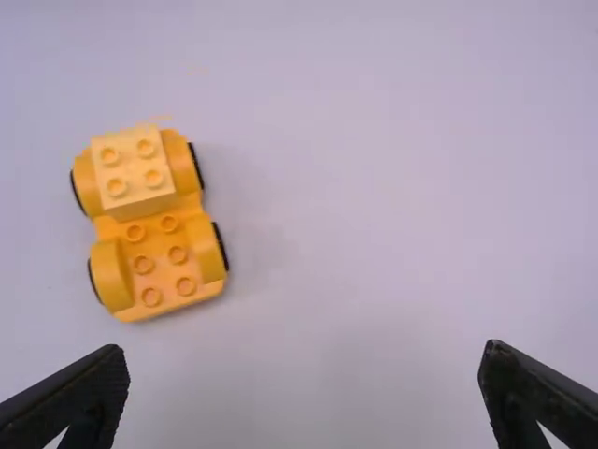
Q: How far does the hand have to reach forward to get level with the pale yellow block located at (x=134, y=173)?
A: Still 3.6 in.
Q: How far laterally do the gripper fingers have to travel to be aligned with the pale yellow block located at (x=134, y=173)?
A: 3.0 in left, roughly.
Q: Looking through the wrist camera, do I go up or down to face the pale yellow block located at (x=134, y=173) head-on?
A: Move the hand up.
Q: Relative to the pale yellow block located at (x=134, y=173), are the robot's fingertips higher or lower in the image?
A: In the image, the robot's fingertips appear lower than the pale yellow block located at (x=134, y=173).
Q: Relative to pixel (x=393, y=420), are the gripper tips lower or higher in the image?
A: In the image, the gripper tips appear higher than pixel (x=393, y=420).
